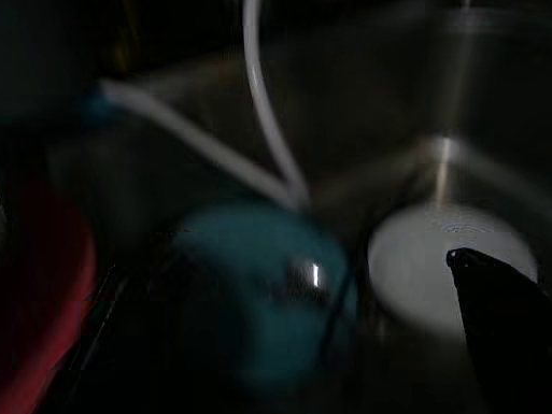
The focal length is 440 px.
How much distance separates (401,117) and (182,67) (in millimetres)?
284

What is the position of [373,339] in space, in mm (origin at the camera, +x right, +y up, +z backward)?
(93, -126, -415)

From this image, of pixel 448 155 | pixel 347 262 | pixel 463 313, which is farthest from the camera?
pixel 448 155

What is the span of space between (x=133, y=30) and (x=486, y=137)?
1.384ft

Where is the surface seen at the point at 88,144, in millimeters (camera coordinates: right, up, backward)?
(-160, 53, -380)

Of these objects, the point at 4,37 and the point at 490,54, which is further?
the point at 490,54

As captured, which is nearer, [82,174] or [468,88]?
[82,174]

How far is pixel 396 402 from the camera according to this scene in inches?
14.55

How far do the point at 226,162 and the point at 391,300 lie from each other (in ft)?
0.682

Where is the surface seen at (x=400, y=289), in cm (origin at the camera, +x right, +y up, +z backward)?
(12.0, -8.0, -42.1)

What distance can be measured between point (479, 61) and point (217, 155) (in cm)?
33.0

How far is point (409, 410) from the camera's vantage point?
36.3 cm

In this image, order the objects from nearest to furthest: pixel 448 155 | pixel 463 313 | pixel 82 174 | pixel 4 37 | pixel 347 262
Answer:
pixel 463 313, pixel 4 37, pixel 82 174, pixel 347 262, pixel 448 155

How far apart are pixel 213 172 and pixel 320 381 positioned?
0.229 metres

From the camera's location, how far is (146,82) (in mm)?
399

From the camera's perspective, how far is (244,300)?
443 mm

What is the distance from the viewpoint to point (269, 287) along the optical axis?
45.3 centimetres

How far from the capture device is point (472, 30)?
501mm

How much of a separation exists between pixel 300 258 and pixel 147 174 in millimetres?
178

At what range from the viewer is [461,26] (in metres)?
0.503

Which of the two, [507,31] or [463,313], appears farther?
[507,31]

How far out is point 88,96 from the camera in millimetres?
369

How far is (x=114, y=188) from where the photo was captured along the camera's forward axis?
40.0 cm
